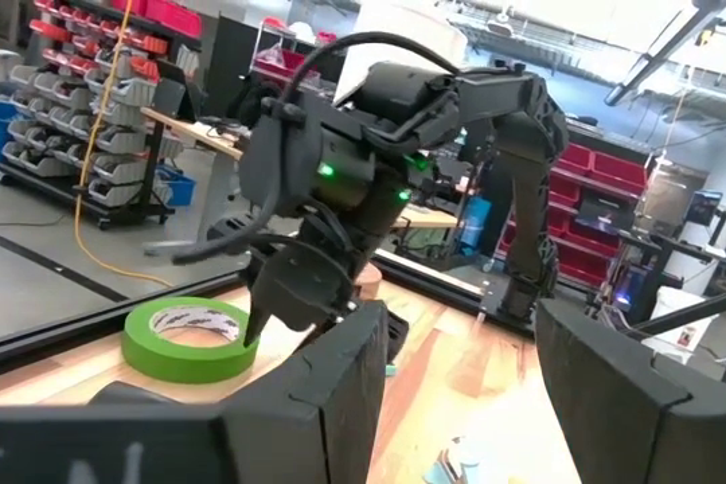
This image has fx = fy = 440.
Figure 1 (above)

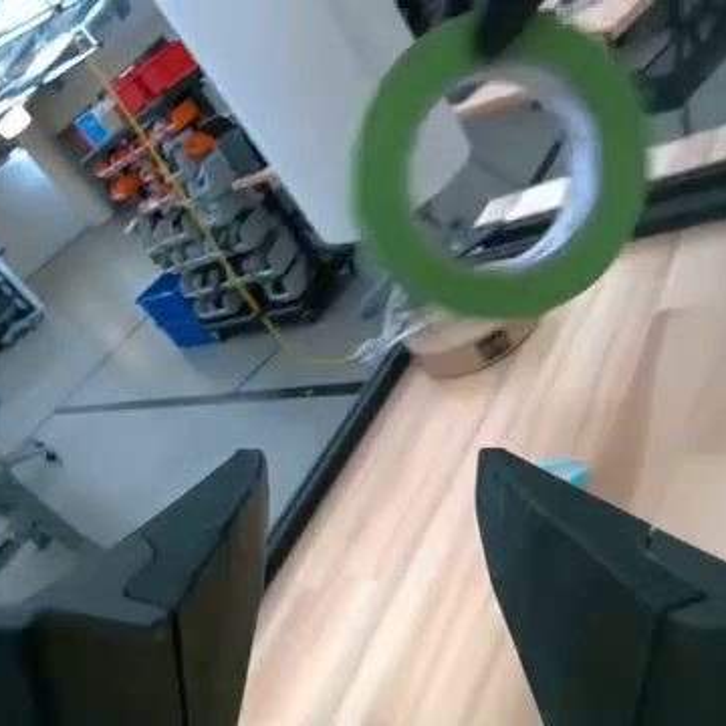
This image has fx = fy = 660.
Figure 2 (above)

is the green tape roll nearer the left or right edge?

Right

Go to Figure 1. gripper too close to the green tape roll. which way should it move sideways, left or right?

Right

